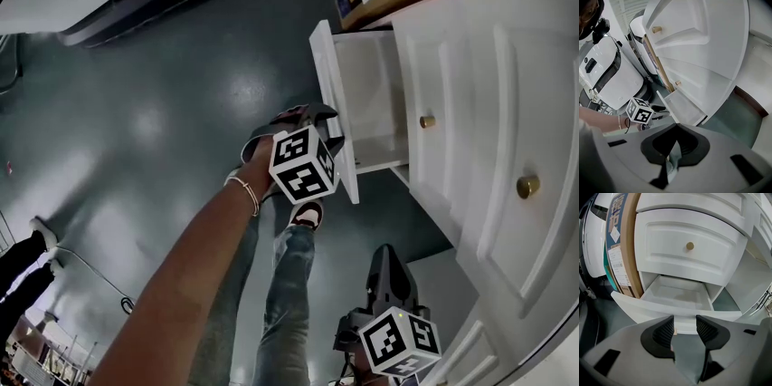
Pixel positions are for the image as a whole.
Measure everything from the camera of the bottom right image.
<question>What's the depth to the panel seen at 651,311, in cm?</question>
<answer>11.3 cm.</answer>
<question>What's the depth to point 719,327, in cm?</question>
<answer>4.3 cm.</answer>
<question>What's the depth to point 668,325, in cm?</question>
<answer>7.7 cm.</answer>
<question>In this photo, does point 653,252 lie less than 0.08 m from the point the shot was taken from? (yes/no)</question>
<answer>No.</answer>
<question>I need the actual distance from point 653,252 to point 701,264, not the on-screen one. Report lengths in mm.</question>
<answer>163 mm.</answer>
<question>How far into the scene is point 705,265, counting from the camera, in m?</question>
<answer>0.162 m.</answer>
